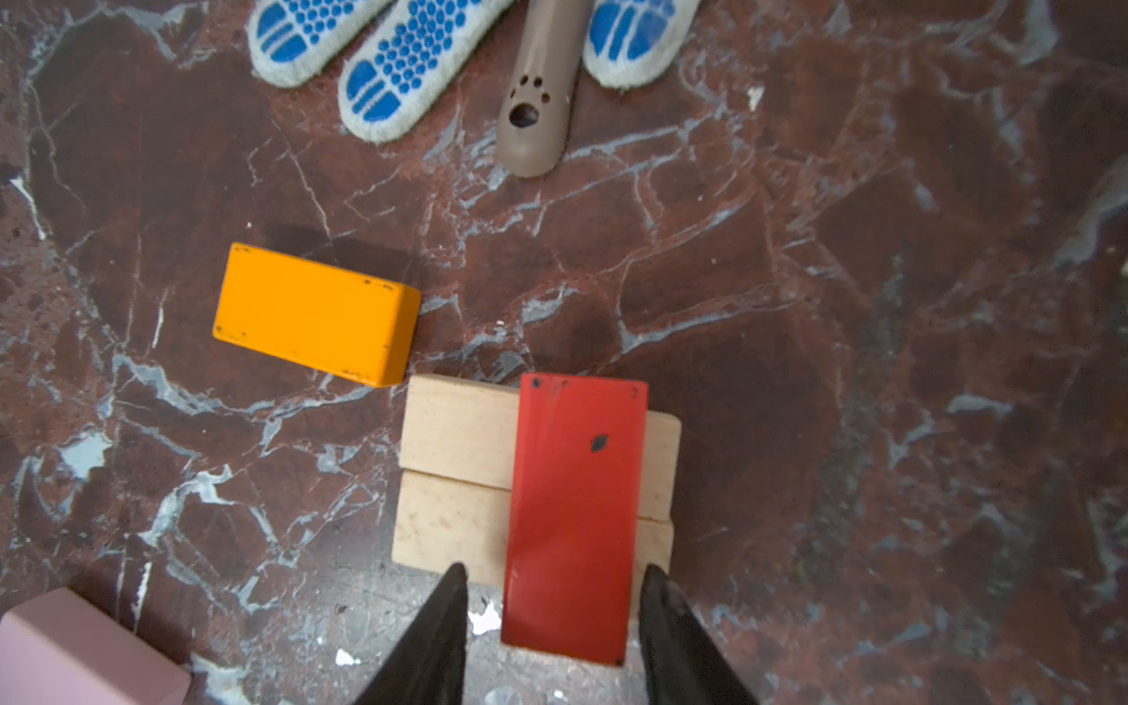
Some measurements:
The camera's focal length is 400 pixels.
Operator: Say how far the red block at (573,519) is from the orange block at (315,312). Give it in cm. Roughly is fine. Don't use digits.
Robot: Nine centimetres
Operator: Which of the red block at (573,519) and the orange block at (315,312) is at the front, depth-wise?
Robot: The red block
